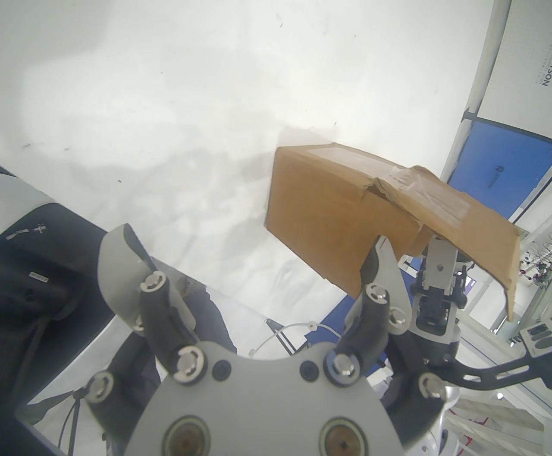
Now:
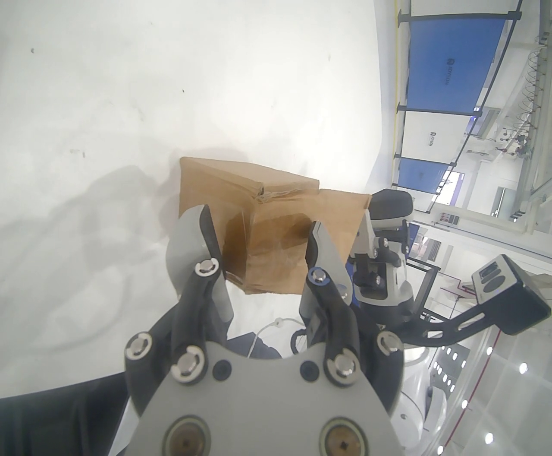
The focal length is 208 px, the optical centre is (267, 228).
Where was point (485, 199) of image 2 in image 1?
[489, 313]
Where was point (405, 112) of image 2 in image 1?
hidden
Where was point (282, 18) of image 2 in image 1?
[425, 37]
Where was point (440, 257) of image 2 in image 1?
hidden
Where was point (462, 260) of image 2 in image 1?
hidden
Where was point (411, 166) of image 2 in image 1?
hidden
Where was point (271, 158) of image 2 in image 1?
[367, 144]
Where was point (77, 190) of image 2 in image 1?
[261, 47]
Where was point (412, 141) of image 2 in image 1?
hidden
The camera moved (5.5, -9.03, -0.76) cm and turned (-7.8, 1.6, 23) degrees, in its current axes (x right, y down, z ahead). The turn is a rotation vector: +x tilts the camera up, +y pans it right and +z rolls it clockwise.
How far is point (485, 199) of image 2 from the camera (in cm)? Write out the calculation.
In image 1: (489, 313)
Lens distortion: too large to triangulate
Depth ≈ 466.3 cm
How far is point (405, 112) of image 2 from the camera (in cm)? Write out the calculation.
In image 1: hidden, so can't triangulate
Depth ≈ 342.2 cm
